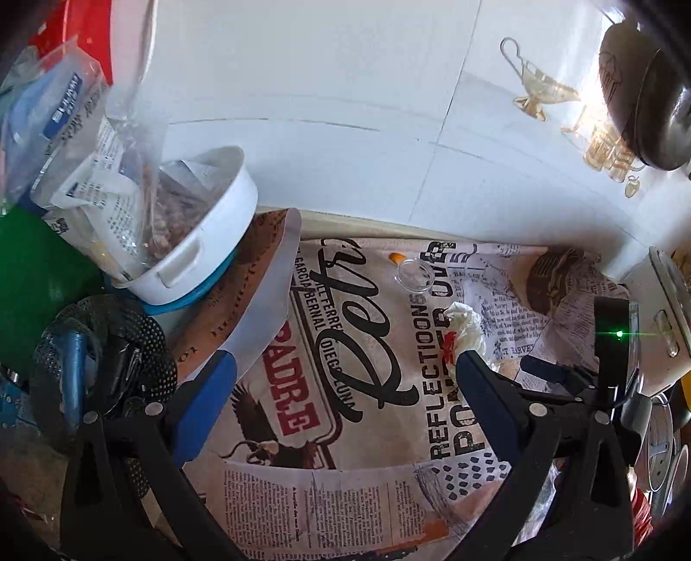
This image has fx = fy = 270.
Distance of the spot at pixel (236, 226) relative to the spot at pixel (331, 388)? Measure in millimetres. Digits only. 178
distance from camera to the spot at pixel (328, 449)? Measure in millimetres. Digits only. 211
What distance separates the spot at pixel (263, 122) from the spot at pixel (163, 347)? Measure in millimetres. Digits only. 249
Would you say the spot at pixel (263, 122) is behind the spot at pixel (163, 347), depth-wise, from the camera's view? Yes.
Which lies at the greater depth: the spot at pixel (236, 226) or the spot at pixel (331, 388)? spot at pixel (331, 388)
